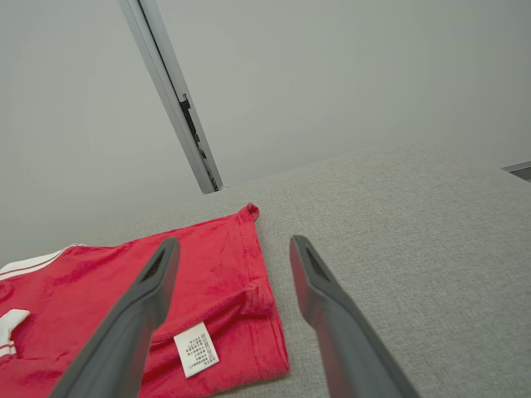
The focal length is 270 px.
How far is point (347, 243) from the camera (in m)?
0.260
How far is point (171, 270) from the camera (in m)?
0.091
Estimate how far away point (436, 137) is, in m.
0.691
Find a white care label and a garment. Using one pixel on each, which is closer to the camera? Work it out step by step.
White care label: pixel (195, 350), depth ≈ 19.4 cm
Garment: pixel (65, 285), depth ≈ 33.7 cm
Depths: 19.4 < 33.7
Closer: white care label
